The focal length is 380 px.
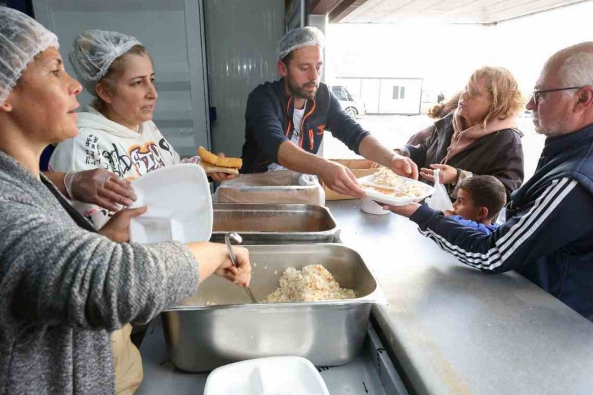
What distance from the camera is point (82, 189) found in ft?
4.02

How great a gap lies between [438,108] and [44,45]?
9.34 feet

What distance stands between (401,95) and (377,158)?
435 cm

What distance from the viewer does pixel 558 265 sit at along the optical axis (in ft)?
4.51

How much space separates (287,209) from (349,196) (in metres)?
0.41

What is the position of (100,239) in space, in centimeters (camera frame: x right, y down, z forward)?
(-34, 7, 64)

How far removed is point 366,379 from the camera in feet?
3.46

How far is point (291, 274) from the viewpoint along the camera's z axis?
1338 mm

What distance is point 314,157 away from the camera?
6.29 ft

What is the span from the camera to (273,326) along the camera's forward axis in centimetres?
101

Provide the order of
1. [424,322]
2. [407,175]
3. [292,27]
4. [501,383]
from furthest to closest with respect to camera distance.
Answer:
[292,27]
[407,175]
[424,322]
[501,383]

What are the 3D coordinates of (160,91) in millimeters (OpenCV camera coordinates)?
(-1253, -974, 3457)

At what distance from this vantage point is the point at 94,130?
62.1 inches

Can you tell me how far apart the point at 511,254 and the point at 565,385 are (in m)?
0.50

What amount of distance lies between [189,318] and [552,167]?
4.52 ft

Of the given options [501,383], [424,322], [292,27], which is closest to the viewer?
[501,383]

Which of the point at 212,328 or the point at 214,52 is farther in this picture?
the point at 214,52

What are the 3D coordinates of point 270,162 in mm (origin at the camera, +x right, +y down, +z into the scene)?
(-185, -236, 2601)

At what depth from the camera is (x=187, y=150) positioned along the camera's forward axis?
3697 millimetres

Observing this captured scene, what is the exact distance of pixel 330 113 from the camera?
267 centimetres

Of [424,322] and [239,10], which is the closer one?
[424,322]

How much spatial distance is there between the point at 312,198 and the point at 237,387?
1178mm

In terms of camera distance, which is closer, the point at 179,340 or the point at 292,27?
the point at 179,340
